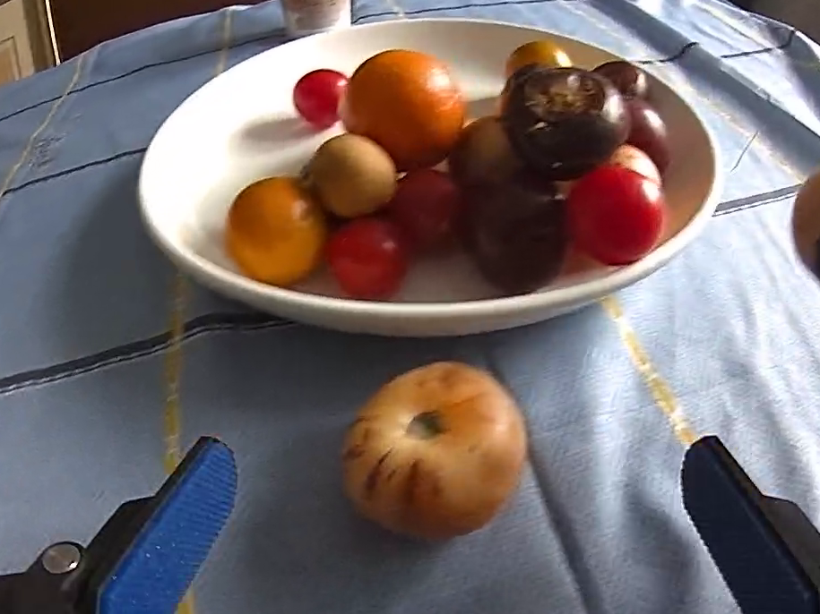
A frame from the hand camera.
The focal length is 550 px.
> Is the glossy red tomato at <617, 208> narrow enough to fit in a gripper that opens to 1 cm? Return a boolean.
false
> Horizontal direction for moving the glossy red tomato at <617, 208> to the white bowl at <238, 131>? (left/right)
left
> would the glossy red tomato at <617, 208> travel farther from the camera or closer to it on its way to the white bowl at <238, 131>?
farther
